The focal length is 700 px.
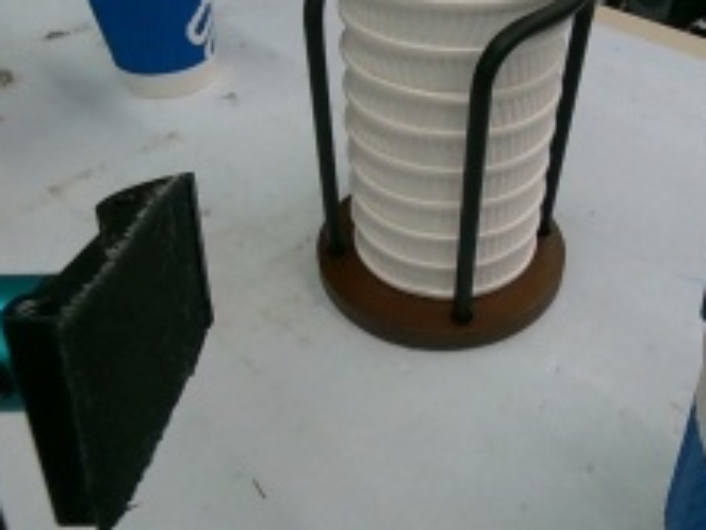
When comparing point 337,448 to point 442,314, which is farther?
point 442,314

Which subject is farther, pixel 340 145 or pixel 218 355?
pixel 340 145

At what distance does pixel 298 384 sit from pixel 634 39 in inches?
14.03

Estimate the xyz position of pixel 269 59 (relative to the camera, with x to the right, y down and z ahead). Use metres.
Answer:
(-0.054, -0.136, 0.460)

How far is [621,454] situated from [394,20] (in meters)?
0.16

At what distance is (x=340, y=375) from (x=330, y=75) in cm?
24.3

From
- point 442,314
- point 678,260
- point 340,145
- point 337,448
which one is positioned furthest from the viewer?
point 340,145

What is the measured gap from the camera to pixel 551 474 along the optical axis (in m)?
0.23

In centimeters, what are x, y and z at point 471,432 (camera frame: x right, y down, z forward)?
(4.2, 5.8, 24.2)

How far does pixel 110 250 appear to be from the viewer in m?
0.09

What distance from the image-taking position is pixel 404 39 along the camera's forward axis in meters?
0.21

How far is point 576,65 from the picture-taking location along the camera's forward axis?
243 mm

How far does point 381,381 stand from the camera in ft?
0.85

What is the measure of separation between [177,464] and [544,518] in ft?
0.40

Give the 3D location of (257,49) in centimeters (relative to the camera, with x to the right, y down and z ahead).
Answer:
(-6.4, -14.6, 47.1)

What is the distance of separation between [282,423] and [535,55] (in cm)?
15.1

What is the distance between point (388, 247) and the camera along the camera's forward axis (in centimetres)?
26.6

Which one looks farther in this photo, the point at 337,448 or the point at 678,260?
the point at 678,260

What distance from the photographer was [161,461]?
24.1cm

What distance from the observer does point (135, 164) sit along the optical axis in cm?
37.5

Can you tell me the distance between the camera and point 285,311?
290mm

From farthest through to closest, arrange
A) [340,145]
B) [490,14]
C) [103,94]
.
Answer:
[103,94] > [340,145] > [490,14]

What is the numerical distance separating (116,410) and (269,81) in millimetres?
380
